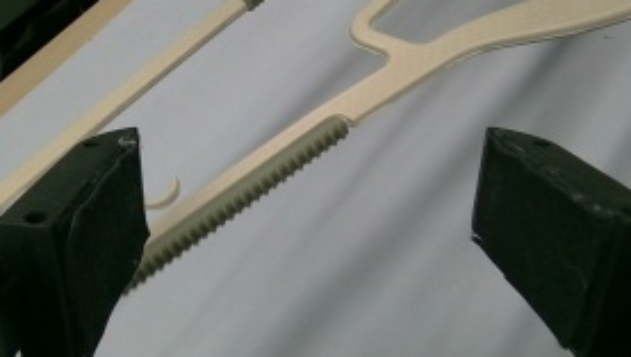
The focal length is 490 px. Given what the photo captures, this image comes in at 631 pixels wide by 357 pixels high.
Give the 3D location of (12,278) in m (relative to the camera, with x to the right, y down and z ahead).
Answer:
(-0.044, 0.014, 0.068)

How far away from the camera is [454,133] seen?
25.4 centimetres

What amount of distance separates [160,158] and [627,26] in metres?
0.27

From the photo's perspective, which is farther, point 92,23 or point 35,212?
point 92,23

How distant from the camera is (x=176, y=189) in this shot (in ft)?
0.92

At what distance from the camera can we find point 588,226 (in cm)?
7.6

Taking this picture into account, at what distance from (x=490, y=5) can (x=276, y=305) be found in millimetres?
220

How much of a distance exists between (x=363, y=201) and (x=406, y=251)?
3.4 centimetres

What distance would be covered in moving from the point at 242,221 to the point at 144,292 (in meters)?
0.06

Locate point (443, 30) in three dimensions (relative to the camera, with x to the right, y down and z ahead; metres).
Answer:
(0.076, -0.090, 0.301)

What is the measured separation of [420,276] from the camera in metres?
0.21

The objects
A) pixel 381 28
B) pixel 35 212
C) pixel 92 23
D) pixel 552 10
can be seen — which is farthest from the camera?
pixel 92 23

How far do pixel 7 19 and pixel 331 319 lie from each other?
1640mm

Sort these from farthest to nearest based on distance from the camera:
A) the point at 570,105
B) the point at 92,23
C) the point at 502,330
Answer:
the point at 92,23, the point at 570,105, the point at 502,330

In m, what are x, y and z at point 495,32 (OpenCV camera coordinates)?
(0.044, -0.036, 0.123)

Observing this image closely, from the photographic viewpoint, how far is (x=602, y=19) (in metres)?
0.12

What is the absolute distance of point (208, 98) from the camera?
0.33 m

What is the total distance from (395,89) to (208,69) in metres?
0.25

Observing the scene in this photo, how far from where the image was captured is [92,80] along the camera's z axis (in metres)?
0.38

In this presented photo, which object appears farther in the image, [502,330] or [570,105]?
[570,105]

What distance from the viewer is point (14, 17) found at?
1.43 meters

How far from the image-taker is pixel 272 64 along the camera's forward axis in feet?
1.08

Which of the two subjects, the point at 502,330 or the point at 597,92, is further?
the point at 597,92
